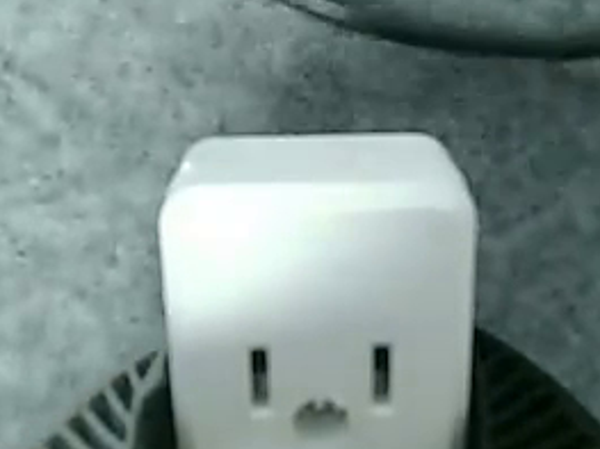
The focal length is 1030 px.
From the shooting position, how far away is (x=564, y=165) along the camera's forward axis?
0.139 m

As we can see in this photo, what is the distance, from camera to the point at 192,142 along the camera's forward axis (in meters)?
0.139

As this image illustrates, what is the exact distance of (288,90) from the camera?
13.9 cm

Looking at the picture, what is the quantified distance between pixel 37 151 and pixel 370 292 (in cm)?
5.7

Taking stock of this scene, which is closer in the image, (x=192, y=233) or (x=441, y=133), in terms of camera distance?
(x=192, y=233)

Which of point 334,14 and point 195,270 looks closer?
point 195,270

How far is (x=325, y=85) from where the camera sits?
139mm

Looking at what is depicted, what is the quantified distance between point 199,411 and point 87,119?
1.91 inches

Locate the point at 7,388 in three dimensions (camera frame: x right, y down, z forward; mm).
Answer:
(-39, 22, 140)

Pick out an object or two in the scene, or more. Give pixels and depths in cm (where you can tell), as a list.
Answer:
- black cord (482, 35)
- white outlet socket (318, 263): 10.3 cm

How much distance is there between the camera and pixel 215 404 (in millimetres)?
109

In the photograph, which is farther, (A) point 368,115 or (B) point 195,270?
(A) point 368,115

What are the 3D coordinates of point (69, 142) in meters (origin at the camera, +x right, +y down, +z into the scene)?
(-0.031, -0.011, 0.139)

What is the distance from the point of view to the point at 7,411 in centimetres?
14.0

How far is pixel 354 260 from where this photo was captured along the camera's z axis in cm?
10.3

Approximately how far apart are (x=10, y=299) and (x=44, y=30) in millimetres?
36

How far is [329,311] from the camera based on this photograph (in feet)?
0.343

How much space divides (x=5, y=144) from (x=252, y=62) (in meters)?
0.035
